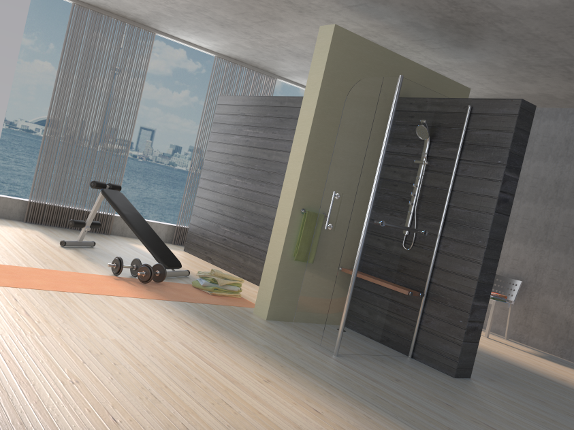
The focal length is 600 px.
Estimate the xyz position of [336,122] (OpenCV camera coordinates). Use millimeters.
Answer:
(416, -784, 5131)

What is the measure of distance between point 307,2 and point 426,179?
1979 millimetres

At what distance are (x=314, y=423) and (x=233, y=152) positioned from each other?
4958 mm

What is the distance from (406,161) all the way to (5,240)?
154 inches

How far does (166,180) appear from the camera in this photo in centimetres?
3671

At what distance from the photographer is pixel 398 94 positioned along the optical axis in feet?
14.2

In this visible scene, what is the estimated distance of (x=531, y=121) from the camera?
182 inches

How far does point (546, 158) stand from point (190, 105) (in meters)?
31.3

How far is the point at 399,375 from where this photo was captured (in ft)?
14.0

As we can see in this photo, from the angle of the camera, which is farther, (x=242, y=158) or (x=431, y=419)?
(x=242, y=158)

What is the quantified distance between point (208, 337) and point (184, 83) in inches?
1341

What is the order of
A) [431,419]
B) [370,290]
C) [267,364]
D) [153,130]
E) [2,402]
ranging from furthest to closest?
[153,130] → [370,290] → [267,364] → [431,419] → [2,402]

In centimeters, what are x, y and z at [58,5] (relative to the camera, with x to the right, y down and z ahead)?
(-1355, -1244, 3527)

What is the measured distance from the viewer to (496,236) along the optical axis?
15.1 feet

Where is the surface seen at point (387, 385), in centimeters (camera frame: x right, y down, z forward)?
(65, 110, 395)

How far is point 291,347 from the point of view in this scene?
4336mm

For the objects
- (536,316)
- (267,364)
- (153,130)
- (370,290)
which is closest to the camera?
(267,364)

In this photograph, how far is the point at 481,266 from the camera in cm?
455

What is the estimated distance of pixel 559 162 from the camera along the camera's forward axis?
23.0 ft

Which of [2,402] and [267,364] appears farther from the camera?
[267,364]

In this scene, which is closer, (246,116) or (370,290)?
(370,290)

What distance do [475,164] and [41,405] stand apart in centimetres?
356

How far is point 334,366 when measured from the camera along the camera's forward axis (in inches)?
162
